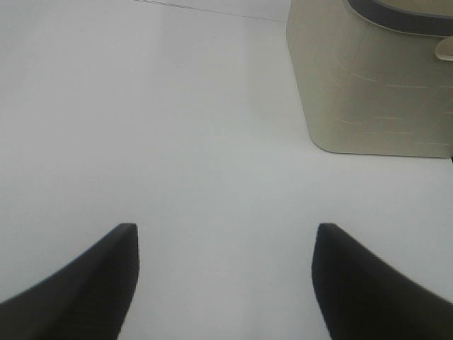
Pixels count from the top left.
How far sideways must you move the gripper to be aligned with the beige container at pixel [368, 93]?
Right: 167 mm.
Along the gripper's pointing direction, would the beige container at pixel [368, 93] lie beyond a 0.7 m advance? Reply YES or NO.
NO.
